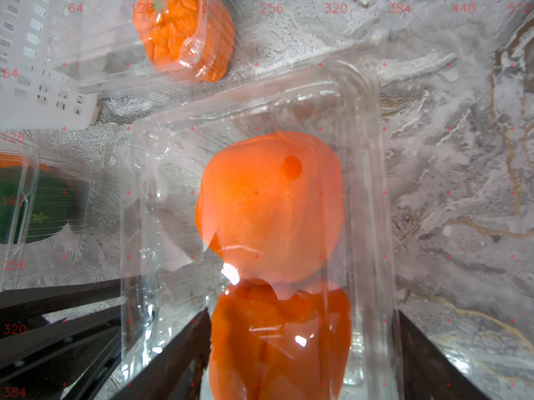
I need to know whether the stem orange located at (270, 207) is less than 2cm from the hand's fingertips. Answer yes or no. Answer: no
